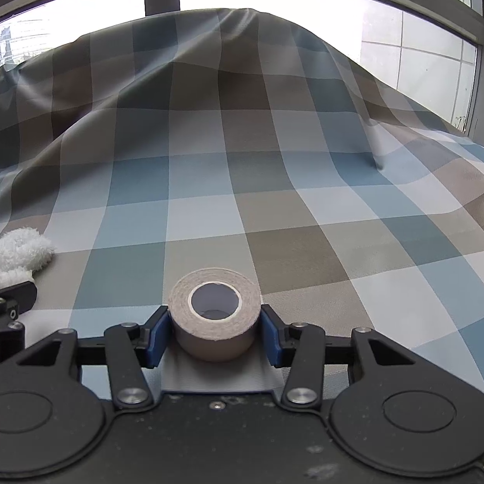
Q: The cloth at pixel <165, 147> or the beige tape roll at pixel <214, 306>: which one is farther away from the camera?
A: The cloth.
